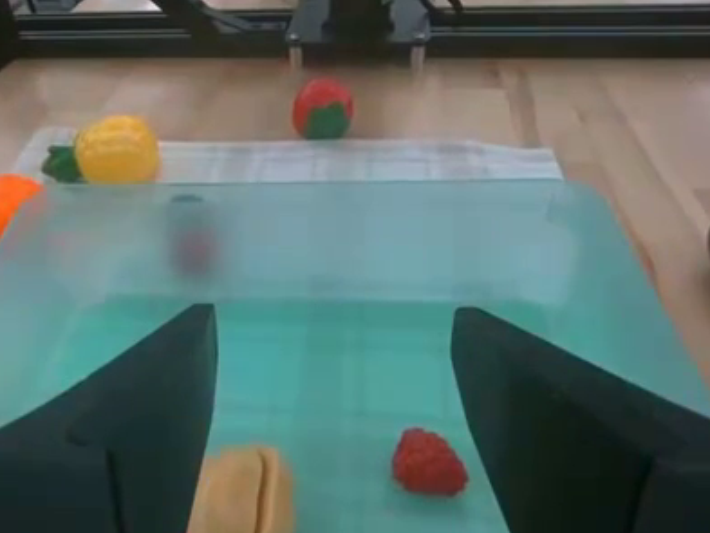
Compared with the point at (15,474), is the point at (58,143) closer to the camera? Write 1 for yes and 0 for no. 0
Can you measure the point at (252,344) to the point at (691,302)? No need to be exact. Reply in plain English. ~219 millimeters
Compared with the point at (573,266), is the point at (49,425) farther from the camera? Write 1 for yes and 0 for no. 0
